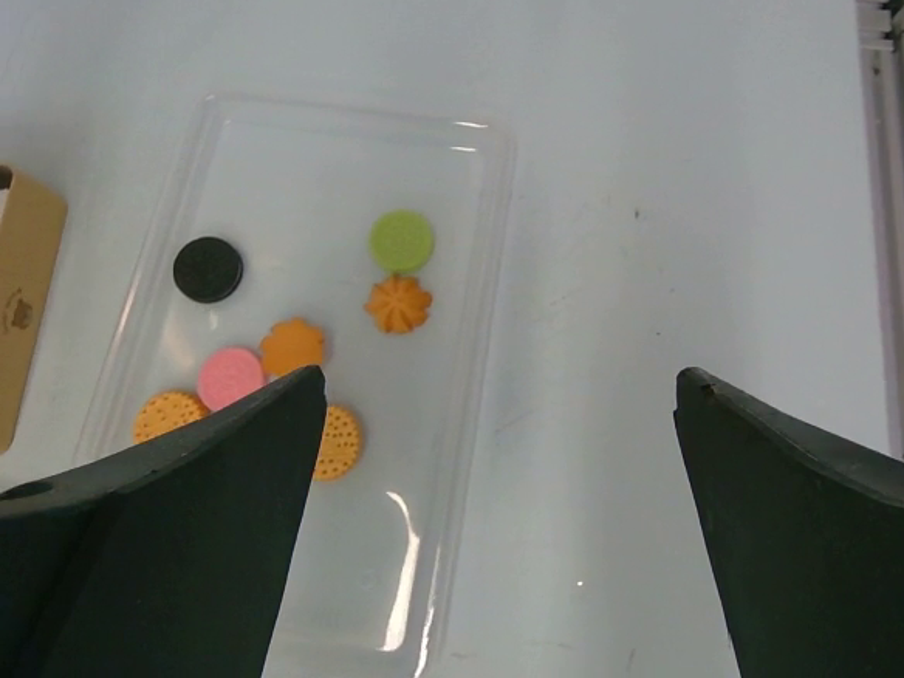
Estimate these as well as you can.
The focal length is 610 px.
The left/right gap between the gripper fingers and the green cookie measures 70 mm left.
Counting only the direction the gripper points, the green cookie is ahead of the jaw tips by 224 mm.
